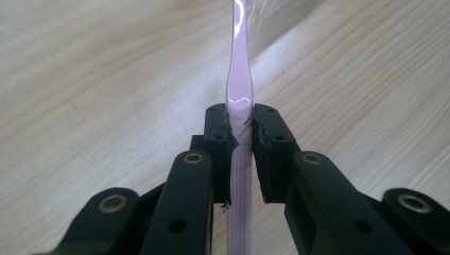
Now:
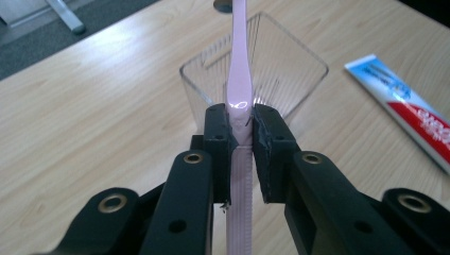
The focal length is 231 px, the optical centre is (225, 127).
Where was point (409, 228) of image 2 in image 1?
on the gripper
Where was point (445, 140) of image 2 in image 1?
out of view
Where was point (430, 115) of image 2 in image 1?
out of view
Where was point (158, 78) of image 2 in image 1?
out of view
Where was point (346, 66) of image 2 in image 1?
out of view
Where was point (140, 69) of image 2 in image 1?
out of view
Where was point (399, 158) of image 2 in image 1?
out of view
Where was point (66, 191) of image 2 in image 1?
[27, 16]
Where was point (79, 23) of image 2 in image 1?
out of view
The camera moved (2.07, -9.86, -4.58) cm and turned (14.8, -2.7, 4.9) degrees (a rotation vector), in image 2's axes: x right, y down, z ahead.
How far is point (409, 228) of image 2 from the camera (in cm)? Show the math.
Same point in image 1: it moves with the camera, so can't triangulate
Depth ≈ 5.5 cm
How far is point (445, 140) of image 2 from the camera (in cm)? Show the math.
Same point in image 1: out of view, so can't triangulate
Depth ≈ 26.7 cm
